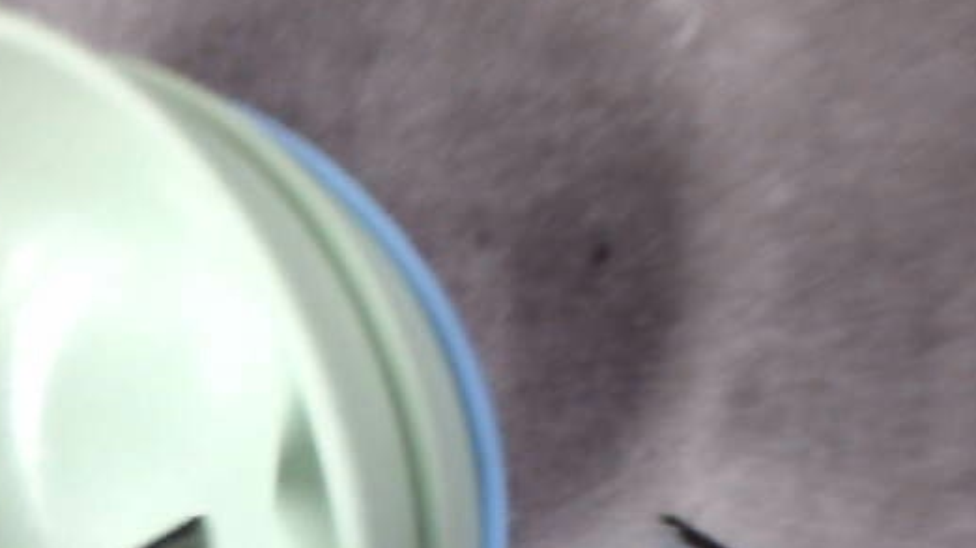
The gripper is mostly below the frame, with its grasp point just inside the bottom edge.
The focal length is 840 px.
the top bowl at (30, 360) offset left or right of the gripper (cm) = 8.1 left
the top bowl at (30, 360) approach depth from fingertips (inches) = 1.8
